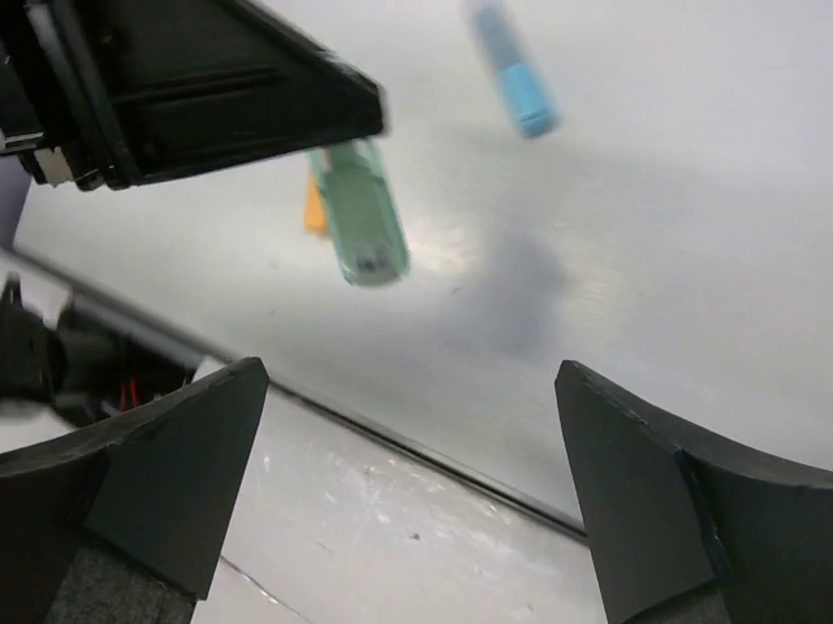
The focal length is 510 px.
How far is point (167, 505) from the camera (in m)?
0.10
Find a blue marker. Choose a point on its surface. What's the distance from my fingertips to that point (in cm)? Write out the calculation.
Where the fingertips would meet: at (407, 374), depth: about 14.9 cm
Blue marker: at (522, 90), depth: about 33.2 cm
Ahead = object depth - fingertip depth = 33.2 - 14.9 = 18.3 cm
Right of the fingertips: about 6.8 cm
Down from the fingertips: about -16.2 cm
Straight-line distance = sqrt(ahead^2 + right^2 + down^2) = sqrt(18.3^2 + 6.8^2 + (-16.2)^2) = 25.4 cm
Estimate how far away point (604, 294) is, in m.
0.31
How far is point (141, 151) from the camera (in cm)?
14.9
